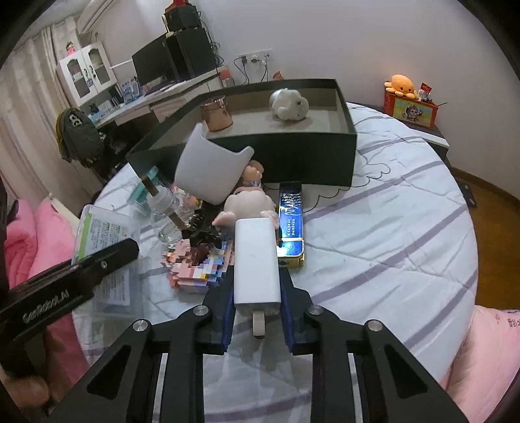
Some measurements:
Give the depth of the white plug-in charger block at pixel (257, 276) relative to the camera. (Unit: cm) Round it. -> I'd say 10 centimeters.
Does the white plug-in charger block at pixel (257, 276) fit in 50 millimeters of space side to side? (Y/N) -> Y.
